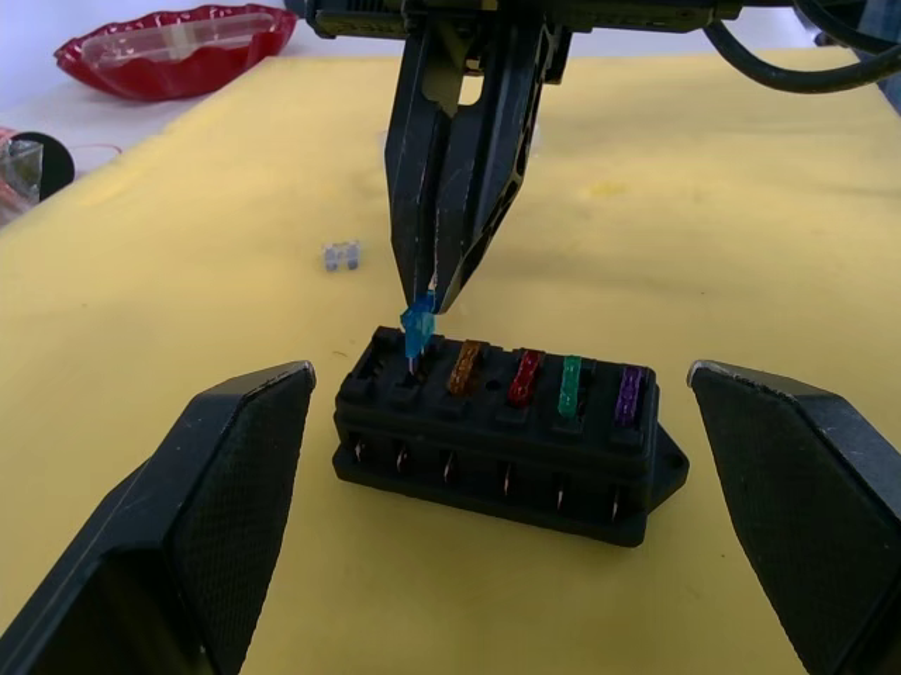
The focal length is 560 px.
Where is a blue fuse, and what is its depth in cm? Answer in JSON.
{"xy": [418, 331], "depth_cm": 16.6}
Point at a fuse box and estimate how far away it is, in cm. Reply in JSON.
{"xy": [499, 443], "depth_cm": 14.6}
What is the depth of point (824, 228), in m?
0.253
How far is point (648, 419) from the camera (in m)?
0.145
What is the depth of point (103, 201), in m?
0.355
